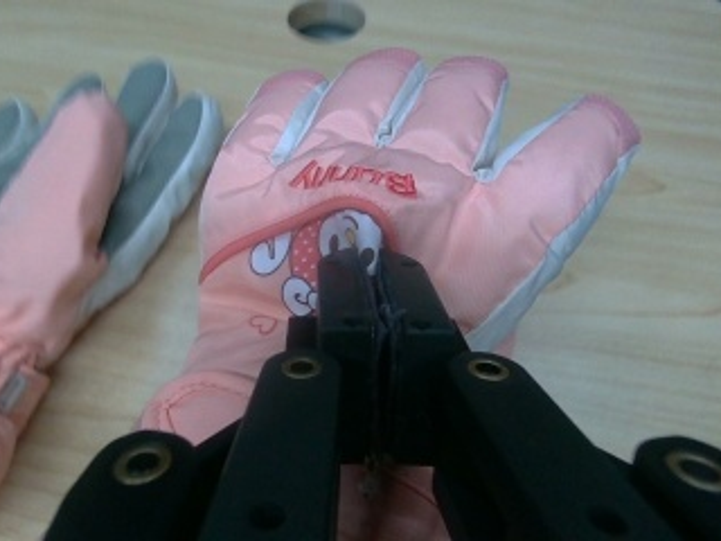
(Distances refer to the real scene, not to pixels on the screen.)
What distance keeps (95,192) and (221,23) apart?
18.3 cm

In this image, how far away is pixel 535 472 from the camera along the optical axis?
54 millimetres

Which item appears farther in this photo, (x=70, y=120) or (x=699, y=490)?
(x=70, y=120)

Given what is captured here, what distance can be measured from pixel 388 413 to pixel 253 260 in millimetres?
68

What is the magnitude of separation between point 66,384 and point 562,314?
0.647 ft

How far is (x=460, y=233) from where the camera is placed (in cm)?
12.8

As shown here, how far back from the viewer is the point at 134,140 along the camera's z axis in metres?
0.208

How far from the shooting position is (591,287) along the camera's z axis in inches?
8.48

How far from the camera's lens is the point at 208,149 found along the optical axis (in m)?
0.212

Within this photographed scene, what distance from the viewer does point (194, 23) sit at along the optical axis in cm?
30.1

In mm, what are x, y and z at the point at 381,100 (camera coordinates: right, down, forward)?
(6, -54, 156)

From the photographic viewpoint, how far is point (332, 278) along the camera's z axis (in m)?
0.098

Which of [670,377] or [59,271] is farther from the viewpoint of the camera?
[670,377]

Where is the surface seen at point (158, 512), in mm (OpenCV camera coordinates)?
(-20, 24, 48)

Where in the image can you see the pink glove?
(449,170)

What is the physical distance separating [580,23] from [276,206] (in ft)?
0.926

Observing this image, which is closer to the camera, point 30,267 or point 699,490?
point 699,490

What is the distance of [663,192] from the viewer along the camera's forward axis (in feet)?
0.809
